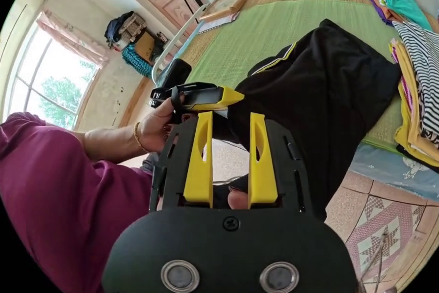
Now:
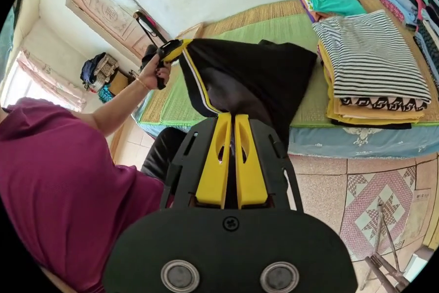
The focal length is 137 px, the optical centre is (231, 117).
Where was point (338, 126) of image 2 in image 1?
[399, 154]
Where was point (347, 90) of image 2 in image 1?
[433, 123]
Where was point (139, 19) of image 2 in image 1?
out of view
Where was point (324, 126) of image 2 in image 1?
[388, 150]
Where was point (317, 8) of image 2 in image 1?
[390, 5]
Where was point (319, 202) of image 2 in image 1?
[333, 216]
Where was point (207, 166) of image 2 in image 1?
moved
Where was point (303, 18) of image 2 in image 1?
[370, 10]
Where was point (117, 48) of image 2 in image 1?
[146, 8]
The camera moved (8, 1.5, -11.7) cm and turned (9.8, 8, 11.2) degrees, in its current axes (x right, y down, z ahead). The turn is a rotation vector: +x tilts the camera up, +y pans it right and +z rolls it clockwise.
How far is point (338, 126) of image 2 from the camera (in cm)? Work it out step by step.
Same point in image 1: (399, 154)
Lens distortion: too large to triangulate
Depth: about 31.9 cm
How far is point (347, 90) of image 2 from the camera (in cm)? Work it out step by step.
Same point in image 1: (433, 123)
Lens distortion: too large to triangulate
Depth: about 22.8 cm
